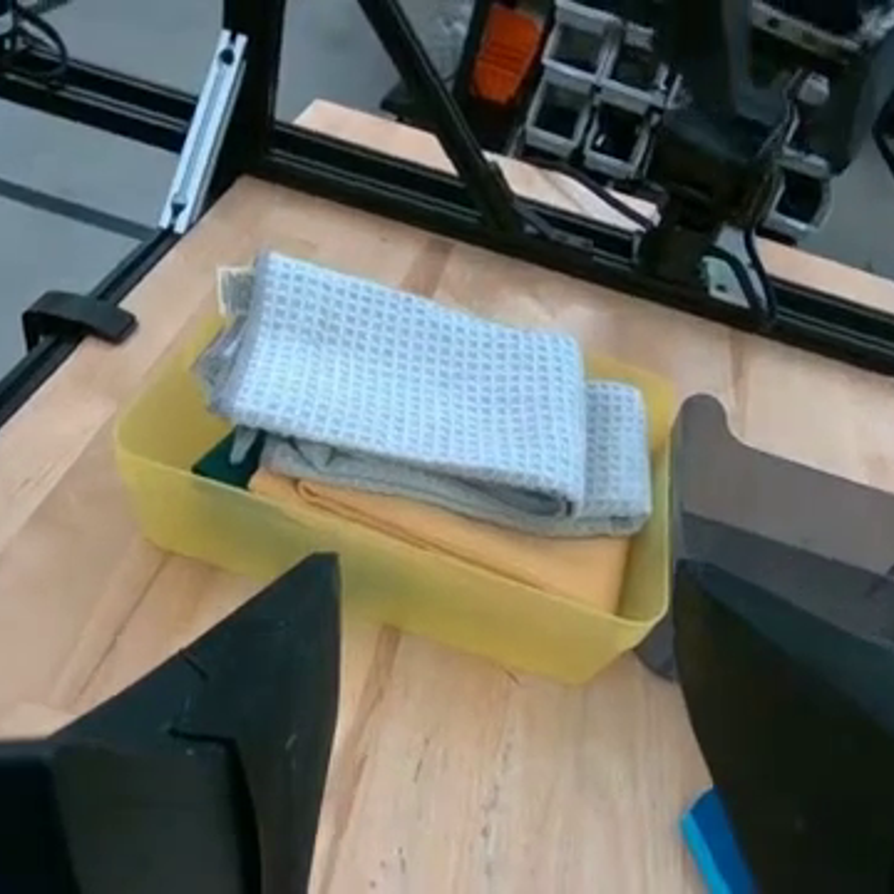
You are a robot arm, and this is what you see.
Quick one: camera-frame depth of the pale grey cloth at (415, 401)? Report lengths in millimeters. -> 396
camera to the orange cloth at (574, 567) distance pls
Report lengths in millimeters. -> 388
